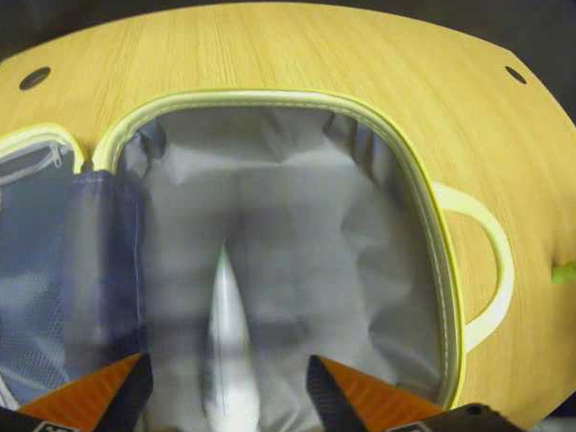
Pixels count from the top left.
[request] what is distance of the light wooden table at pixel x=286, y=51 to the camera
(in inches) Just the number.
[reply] 13.5
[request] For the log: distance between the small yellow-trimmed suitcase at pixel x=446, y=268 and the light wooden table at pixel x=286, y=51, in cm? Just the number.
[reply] 34.0
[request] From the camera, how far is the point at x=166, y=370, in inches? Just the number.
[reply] 6.8
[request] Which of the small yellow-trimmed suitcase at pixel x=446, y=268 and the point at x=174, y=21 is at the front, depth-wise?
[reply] small yellow-trimmed suitcase at pixel x=446, y=268
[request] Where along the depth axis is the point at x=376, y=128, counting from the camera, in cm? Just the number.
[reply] 21.8
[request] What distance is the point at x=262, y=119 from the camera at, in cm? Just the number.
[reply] 22.7
